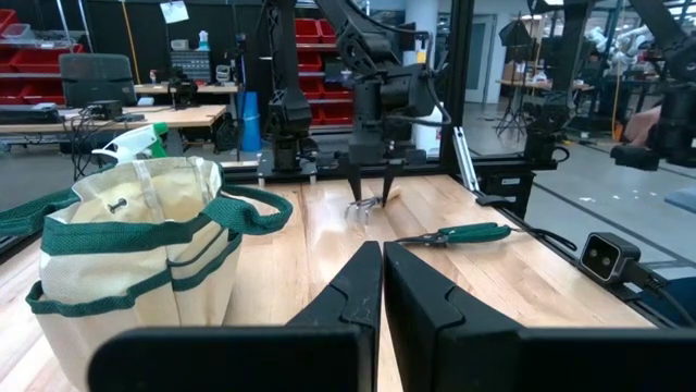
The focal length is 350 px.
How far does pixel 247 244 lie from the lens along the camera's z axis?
49.9 centimetres

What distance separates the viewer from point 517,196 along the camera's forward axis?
812mm

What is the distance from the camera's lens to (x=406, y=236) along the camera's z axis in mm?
524

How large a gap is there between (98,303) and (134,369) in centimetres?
22.0

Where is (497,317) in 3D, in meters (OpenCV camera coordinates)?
(0.026, 0.021, 0.061)

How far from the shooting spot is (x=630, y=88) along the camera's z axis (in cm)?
367.2

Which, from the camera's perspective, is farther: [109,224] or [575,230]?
[575,230]

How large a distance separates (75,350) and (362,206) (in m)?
0.45

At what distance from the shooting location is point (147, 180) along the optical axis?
0.32m

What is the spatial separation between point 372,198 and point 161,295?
1.432 feet

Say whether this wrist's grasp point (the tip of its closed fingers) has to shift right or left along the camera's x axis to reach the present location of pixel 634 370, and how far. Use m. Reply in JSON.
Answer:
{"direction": "right", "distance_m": 0.019}

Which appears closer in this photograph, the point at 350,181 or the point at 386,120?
the point at 386,120

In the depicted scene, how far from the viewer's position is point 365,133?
53.8 centimetres

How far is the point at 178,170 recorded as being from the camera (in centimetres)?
33.8

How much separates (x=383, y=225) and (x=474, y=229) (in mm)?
139

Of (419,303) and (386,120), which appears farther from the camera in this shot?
(386,120)

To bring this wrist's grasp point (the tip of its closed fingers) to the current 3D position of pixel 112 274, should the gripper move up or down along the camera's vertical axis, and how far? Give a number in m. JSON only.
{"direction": "down", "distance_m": 0.027}

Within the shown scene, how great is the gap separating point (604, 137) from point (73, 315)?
487.7cm

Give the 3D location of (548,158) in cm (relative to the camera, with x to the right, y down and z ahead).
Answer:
(43.4, -9.0, 76.9)

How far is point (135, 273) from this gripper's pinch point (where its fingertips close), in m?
0.18

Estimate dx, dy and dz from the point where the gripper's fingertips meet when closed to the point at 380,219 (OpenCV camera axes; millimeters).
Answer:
(38, 14, 472)

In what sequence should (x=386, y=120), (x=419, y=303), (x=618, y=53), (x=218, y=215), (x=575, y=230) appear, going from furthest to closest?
(x=618, y=53)
(x=575, y=230)
(x=386, y=120)
(x=218, y=215)
(x=419, y=303)

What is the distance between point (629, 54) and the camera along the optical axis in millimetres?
3606

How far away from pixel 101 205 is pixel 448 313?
12.55 inches

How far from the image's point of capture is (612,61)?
12.132ft

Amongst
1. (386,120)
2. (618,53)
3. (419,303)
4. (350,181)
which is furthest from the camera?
(618,53)

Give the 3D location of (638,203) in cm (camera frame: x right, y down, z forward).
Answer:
(204.3, 2.5, 247.1)
